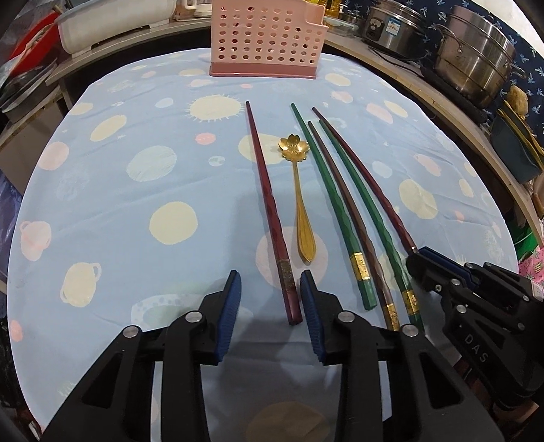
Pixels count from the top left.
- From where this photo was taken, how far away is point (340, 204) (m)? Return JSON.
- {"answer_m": 0.167}
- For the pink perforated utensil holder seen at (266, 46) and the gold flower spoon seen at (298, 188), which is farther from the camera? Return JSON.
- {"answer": "pink perforated utensil holder"}
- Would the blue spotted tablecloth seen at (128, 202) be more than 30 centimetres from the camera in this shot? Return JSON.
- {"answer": false}
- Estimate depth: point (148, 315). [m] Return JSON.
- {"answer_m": 0.107}
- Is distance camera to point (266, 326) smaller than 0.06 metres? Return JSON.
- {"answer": false}
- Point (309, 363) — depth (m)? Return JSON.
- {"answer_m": 0.105}
